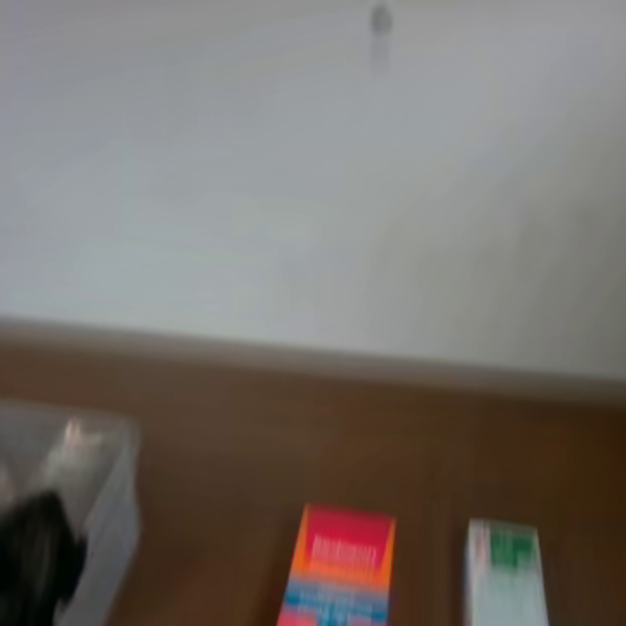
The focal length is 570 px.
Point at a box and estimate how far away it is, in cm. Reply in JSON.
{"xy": [338, 585], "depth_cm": 36.9}
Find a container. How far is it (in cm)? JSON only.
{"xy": [18, 449], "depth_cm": 41.3}
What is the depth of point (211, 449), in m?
0.51
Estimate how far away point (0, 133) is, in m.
0.53
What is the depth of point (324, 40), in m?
0.46
